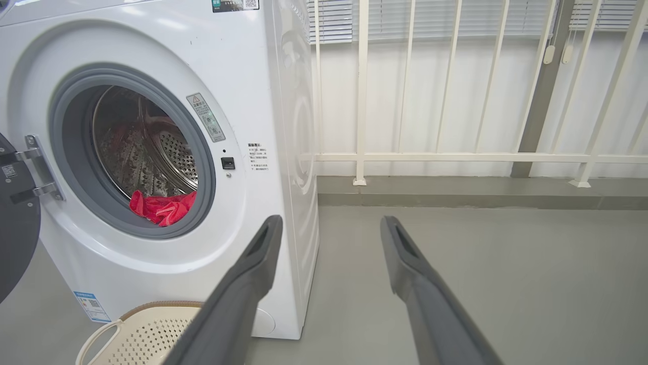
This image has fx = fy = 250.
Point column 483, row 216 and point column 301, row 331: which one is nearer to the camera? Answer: Point column 301, row 331 is in front.
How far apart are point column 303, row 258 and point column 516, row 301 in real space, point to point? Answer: Estimated: 65.0 cm.
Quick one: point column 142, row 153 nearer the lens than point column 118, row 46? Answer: No.
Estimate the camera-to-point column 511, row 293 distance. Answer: About 74.9 cm from the camera.
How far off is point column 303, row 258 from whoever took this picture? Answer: Maybe 64.7 cm.
